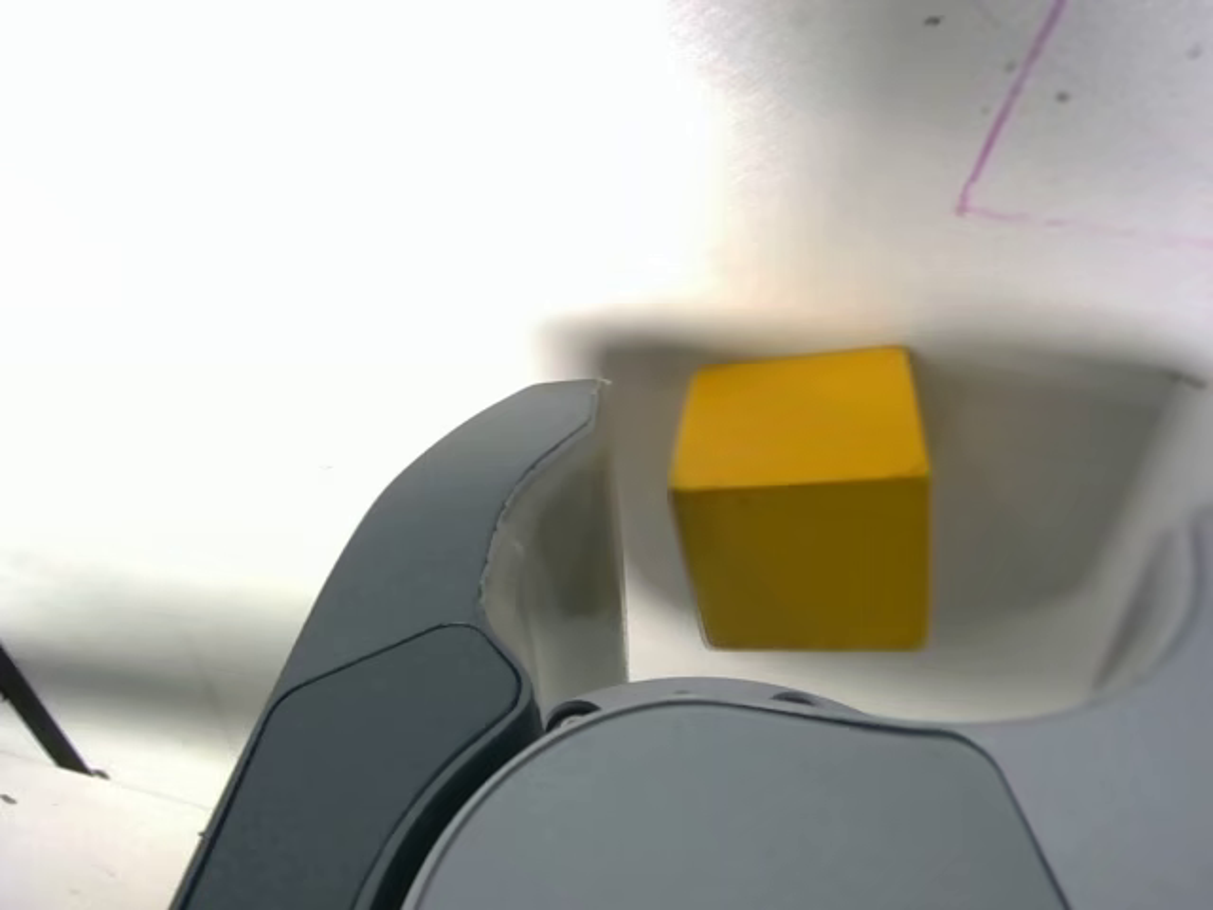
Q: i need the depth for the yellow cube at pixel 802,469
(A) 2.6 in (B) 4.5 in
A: (B) 4.5 in
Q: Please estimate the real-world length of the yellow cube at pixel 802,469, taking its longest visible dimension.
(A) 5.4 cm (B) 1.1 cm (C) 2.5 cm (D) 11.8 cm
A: (A) 5.4 cm
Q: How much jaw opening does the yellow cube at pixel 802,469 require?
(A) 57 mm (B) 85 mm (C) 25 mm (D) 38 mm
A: (D) 38 mm
